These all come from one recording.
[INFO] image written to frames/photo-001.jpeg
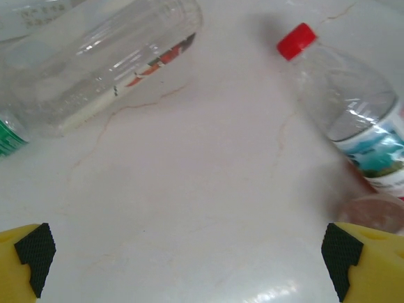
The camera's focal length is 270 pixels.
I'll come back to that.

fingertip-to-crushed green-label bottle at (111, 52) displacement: left: 4.7cm, then up: 4.4cm, then forward: 11.0cm
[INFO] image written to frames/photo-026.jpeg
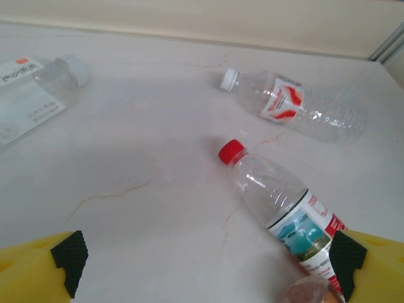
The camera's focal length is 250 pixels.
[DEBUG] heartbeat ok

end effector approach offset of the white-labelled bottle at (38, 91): 24.8cm
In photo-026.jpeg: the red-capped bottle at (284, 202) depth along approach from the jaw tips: 14.6cm
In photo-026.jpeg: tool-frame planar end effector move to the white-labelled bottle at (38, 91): left: 21.5cm, then up: 0.4cm
